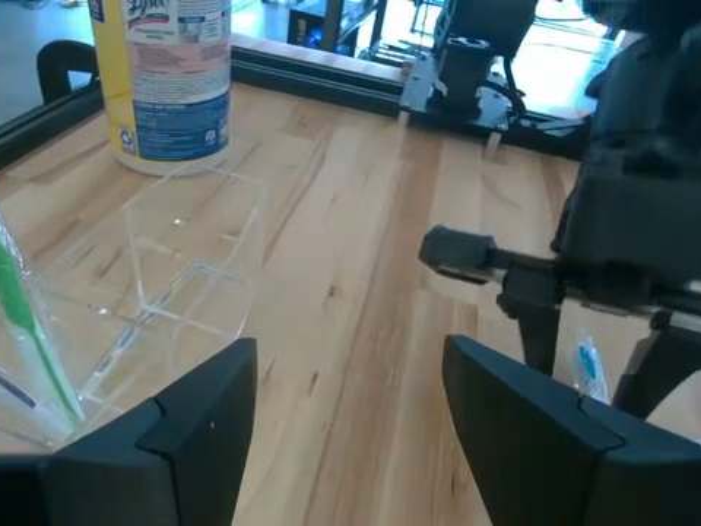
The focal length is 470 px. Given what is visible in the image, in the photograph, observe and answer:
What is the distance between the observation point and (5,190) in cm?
35.7

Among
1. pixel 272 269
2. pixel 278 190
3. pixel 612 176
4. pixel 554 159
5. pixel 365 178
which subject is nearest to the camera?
pixel 612 176

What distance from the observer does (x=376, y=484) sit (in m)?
0.236

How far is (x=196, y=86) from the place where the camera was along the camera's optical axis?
36.7 cm

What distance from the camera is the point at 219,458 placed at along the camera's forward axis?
2.94 inches

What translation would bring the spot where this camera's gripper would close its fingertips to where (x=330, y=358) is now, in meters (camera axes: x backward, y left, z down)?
(-0.180, 0.014, 0.038)

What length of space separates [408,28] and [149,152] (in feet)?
10.117

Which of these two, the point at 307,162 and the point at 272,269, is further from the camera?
the point at 307,162

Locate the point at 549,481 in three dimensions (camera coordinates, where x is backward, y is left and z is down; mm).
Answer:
(-70, -29, 32)

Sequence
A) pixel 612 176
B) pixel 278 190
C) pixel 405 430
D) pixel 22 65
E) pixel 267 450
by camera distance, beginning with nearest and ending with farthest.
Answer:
pixel 612 176
pixel 267 450
pixel 405 430
pixel 278 190
pixel 22 65

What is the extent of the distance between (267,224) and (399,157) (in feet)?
0.630

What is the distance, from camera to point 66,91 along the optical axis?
519mm

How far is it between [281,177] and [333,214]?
0.071 m

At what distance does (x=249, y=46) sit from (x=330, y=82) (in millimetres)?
166

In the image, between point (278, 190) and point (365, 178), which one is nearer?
point (278, 190)

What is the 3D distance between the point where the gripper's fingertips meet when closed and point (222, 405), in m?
0.042

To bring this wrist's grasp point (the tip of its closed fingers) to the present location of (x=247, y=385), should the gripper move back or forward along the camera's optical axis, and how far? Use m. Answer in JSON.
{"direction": "back", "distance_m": 0.019}

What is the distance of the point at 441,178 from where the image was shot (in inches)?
19.18

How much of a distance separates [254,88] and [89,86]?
0.637ft

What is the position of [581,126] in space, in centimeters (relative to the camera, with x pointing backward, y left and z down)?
(-55.9, -26.2, -15.5)

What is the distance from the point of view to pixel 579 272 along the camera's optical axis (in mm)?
235

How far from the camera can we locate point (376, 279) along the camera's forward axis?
0.354 meters

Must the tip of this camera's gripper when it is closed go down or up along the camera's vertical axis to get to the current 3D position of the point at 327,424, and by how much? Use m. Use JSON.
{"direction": "down", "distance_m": 0.067}

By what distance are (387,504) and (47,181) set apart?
0.361m

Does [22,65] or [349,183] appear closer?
[349,183]

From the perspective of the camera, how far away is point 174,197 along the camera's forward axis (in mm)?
389

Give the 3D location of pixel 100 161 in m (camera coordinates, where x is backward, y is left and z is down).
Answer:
(-0.412, 0.228, -0.092)
